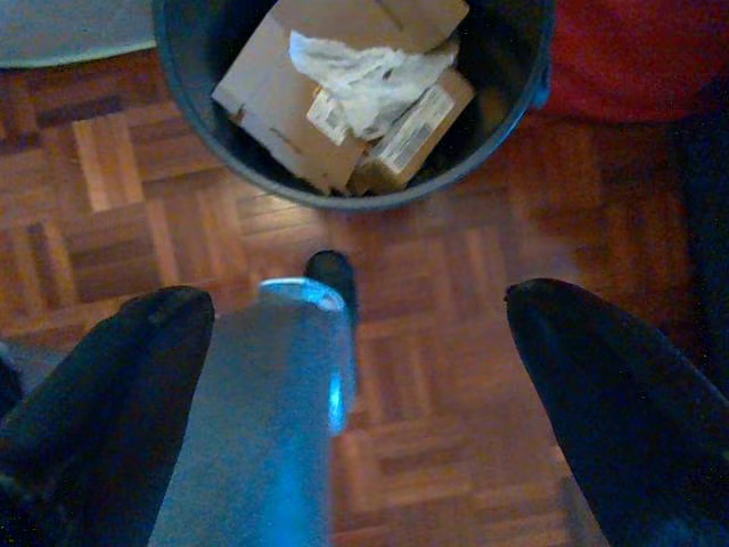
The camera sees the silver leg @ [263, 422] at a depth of 13 centimeters.
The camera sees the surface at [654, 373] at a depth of 6 centimeters.
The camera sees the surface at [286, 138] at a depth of 41 centimeters.
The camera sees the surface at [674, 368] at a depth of 6 centimeters.
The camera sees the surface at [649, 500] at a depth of 6 centimeters.
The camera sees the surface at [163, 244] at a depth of 62 centimeters.
